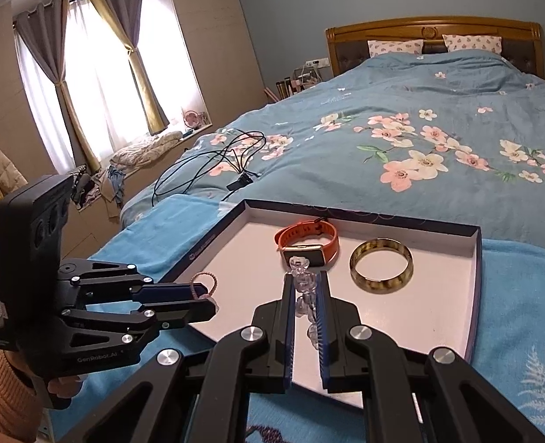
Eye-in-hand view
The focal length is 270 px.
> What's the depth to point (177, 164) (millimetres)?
1061 millimetres or so.
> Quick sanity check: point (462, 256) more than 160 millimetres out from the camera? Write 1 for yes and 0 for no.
1
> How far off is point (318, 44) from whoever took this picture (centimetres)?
That's 209.9 centimetres.
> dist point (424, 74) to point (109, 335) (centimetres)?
I'd say 169.3 centimetres.
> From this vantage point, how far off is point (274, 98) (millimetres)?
Close to 2761 millimetres.
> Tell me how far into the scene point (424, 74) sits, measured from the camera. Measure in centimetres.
About 119.6 centimetres from the camera.
